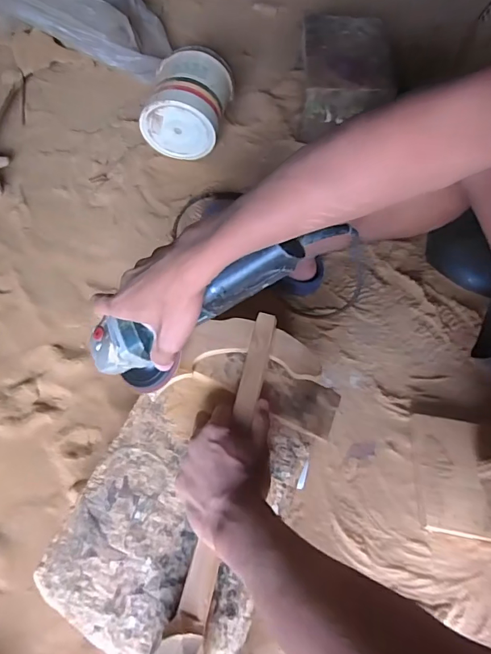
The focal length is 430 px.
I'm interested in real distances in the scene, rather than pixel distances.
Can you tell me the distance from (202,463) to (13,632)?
1.167 ft

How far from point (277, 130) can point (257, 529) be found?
931 millimetres

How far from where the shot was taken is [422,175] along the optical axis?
311 mm

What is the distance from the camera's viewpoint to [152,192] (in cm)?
91.6

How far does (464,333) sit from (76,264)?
0.73 meters

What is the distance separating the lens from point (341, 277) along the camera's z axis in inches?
33.70

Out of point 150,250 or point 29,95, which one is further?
point 29,95

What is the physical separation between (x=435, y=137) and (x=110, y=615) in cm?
51.5

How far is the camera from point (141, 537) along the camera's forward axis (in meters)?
0.51

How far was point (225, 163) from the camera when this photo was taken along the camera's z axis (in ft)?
3.13

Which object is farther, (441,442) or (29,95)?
(29,95)

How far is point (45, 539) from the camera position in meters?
0.64

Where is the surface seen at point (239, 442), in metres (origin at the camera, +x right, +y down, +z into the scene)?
(-0.010, 0.108, 0.490)

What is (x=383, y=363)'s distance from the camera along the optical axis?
79.0 cm

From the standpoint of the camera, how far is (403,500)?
27.58 inches

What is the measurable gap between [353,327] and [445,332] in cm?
15.9

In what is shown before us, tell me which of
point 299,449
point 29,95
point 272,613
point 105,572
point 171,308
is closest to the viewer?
point 272,613

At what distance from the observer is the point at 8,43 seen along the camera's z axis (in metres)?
0.97

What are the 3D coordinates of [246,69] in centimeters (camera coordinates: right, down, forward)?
(0.4, -76.1, 112.7)

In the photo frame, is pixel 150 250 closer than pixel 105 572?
No

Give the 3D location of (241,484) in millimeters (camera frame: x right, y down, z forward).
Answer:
(-7, 136, 454)

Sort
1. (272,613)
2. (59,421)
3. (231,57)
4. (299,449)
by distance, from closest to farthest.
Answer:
1. (272,613)
2. (299,449)
3. (59,421)
4. (231,57)

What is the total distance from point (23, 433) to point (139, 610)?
333 mm
